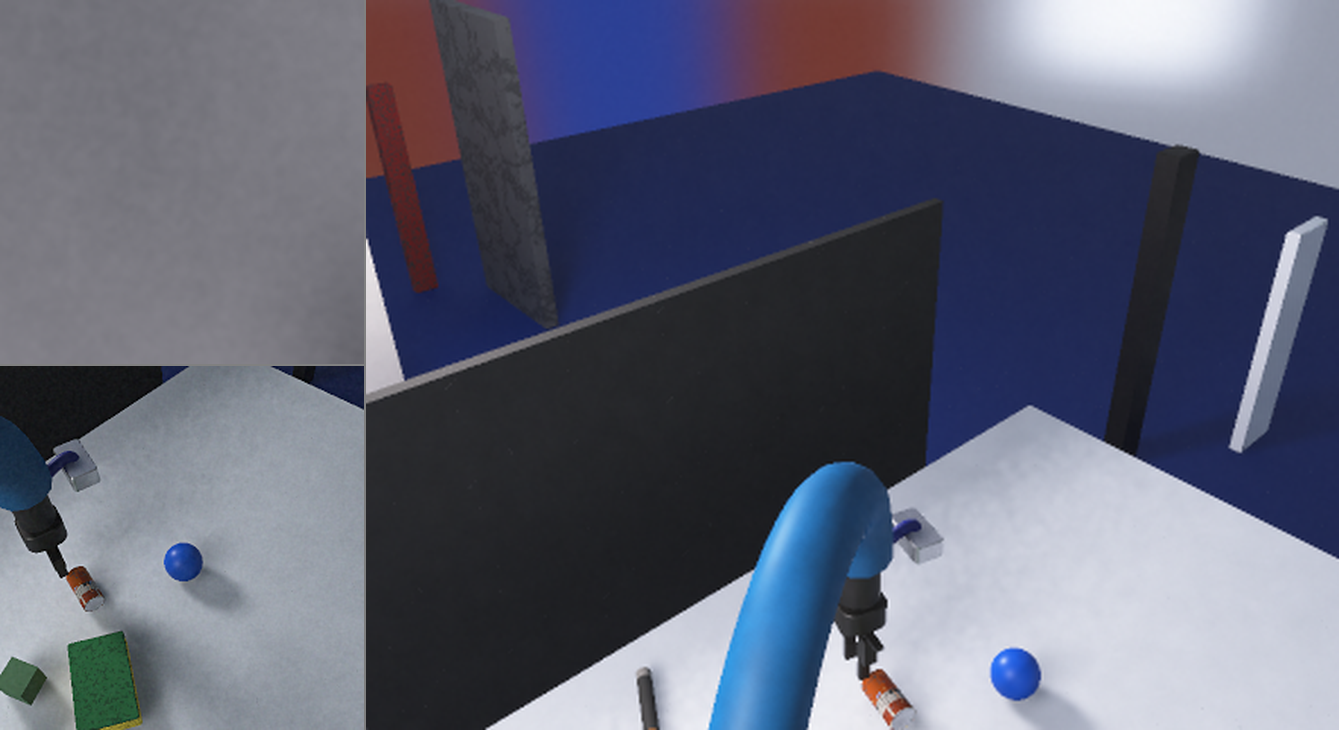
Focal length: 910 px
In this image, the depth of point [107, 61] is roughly 0.185 m.
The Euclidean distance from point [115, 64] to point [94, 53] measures 0.005 m.
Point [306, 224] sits 0.180 m from the camera.
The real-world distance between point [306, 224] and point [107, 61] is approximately 0.052 m.
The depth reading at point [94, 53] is 0.185 m.
